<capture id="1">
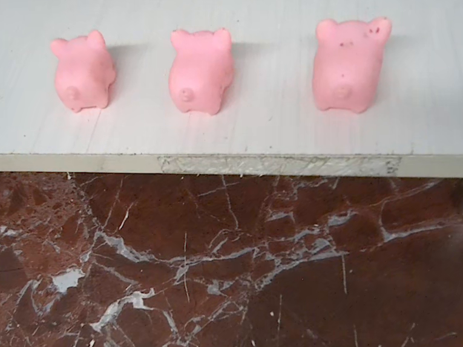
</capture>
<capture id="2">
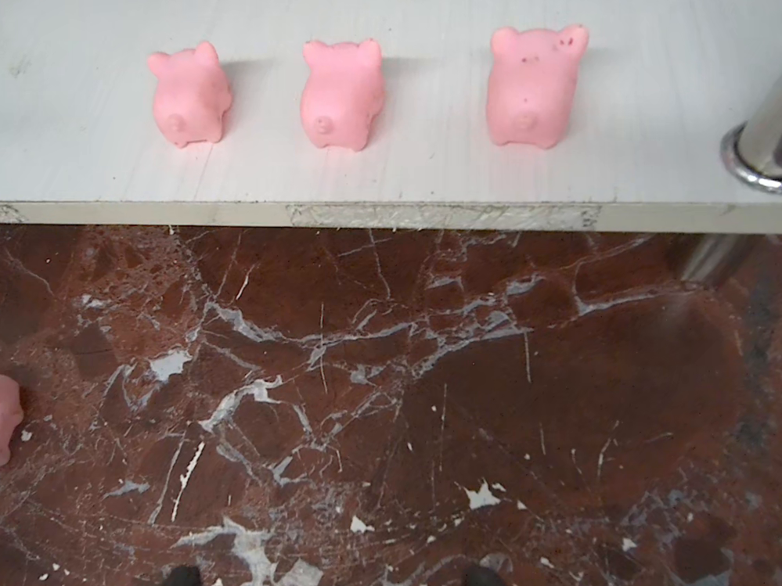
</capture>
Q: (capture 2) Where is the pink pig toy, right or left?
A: right
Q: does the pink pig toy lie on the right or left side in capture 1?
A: right
